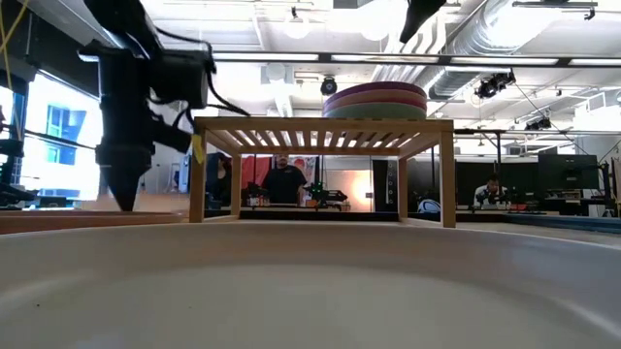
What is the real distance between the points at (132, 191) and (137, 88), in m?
0.134
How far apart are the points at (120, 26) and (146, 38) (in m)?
0.032
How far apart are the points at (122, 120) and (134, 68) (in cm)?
6.7
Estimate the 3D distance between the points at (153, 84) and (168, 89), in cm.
1.7
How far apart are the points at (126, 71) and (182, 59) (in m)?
0.068
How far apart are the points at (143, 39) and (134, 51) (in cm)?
6.2
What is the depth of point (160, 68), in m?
0.396
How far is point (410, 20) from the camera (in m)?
0.477
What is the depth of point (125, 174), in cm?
41.5
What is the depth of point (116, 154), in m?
0.346
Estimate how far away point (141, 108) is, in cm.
40.9
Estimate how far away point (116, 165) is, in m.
0.347
